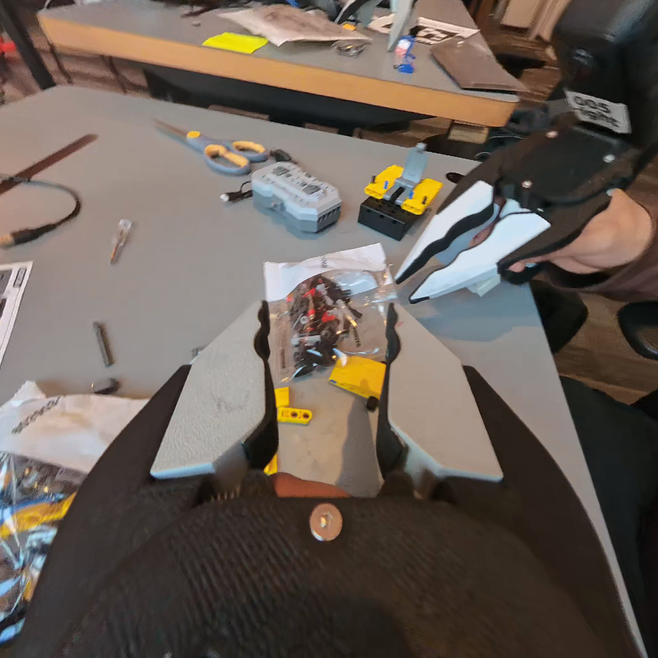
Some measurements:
> Distance of the point at (x=221, y=275) from the lens in inches? No need to be exact.
The point at (x=221, y=275) is at a depth of 10 inches.
> I'd like to know which is nearer the camera: the point at (x=0, y=484) or the point at (x=602, y=344).
Out of the point at (x=0, y=484) and the point at (x=602, y=344), closest to the camera is the point at (x=0, y=484).
> Estimate depth: the point at (x=77, y=414). (in inches) No need to be exact.
The camera is separated from the point at (x=77, y=414) by 6 inches.
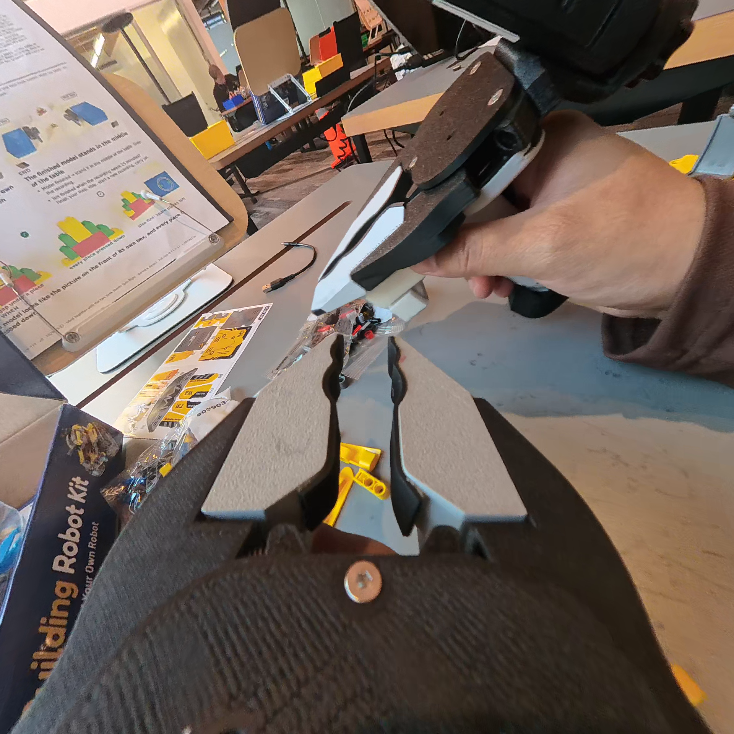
> Distance of the point at (x=24, y=626) from the lens in inches? No need to be exact.
The point at (x=24, y=626) is at a depth of 6 inches.
> I'd like to know which is nearer the camera: the point at (x=708, y=520) or the point at (x=51, y=655).
Out of the point at (x=708, y=520) and the point at (x=51, y=655), closest to the camera is the point at (x=708, y=520).
> Estimate depth: the point at (x=206, y=193). (in inches) No need to be exact.
The camera is separated from the point at (x=206, y=193) by 16 inches.
